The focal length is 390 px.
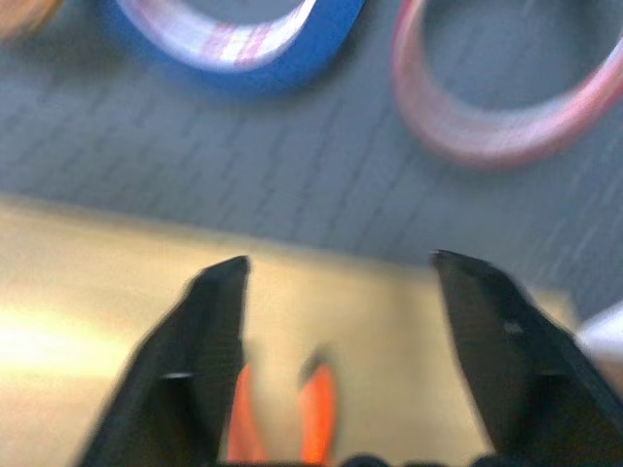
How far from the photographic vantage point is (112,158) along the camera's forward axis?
0.23m

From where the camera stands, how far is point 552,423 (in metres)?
0.07

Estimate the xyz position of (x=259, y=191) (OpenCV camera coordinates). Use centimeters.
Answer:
(-3.0, -2.7, 24.7)

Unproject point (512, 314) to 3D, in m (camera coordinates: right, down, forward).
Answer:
(0.040, 0.016, 0.074)

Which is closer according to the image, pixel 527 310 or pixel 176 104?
pixel 527 310

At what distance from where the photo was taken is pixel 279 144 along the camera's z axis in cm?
21.8

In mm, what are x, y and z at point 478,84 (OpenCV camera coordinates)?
(84, -73, 187)

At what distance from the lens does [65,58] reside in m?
0.18

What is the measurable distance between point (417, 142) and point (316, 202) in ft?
0.24

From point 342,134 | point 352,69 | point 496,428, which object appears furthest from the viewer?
point 342,134

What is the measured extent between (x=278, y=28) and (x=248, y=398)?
20.6 centimetres

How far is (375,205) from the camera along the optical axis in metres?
0.26

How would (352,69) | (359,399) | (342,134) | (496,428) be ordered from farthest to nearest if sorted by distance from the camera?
(359,399) > (342,134) > (352,69) > (496,428)

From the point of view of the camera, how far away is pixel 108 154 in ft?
0.74

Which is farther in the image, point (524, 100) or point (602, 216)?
point (602, 216)

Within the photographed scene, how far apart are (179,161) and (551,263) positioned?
286 millimetres

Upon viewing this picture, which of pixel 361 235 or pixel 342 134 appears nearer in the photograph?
pixel 342 134

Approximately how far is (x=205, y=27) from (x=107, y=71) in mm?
54

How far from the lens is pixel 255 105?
0.20m

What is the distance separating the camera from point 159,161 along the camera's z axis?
0.753 ft

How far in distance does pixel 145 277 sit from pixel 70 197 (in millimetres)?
73

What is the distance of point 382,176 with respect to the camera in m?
0.23

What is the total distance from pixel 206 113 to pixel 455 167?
0.15 m
